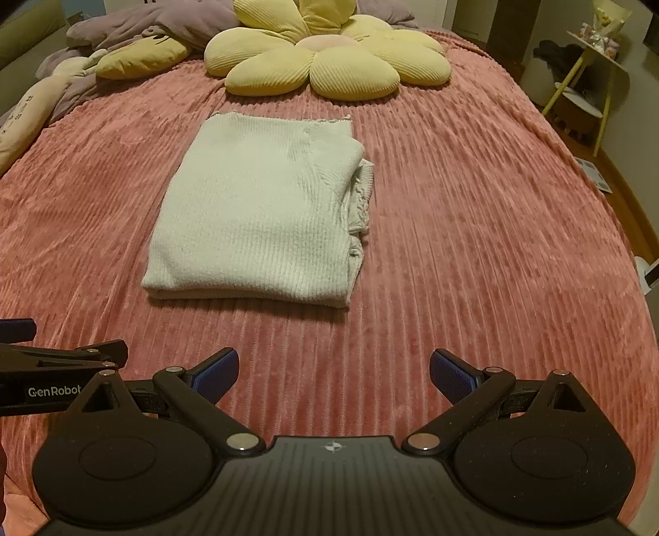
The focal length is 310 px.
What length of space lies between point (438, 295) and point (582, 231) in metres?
0.261

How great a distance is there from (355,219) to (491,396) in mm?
238

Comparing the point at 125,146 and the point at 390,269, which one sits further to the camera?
the point at 125,146

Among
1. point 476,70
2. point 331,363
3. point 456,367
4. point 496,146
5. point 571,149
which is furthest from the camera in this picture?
point 571,149

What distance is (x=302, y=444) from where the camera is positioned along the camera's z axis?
5.7cm

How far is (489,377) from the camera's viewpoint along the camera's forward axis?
0.087m

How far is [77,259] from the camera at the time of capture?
0.282 meters

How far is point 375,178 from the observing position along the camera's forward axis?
34.3cm

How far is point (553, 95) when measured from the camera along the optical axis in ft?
4.070

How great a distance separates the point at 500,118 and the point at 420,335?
0.442 m

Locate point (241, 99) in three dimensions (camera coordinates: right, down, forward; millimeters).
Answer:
(-159, -313, 453)

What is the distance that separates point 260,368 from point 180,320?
3.45 inches

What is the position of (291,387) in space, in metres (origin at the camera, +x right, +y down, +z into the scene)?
(-0.031, 0.082, 0.221)

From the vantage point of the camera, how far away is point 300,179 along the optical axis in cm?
29.1

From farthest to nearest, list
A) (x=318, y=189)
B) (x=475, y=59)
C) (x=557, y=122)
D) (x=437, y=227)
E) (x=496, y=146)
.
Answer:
(x=557, y=122)
(x=475, y=59)
(x=496, y=146)
(x=437, y=227)
(x=318, y=189)

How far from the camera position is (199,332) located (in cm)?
24.1

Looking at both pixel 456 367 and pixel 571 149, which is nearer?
pixel 456 367

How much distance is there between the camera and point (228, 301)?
0.256m

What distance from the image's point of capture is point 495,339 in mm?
235

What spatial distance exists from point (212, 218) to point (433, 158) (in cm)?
27.9

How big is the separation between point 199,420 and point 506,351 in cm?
24.8

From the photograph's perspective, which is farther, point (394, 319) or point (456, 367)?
point (394, 319)

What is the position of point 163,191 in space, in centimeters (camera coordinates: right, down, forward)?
(-21.4, -11.0, 33.4)
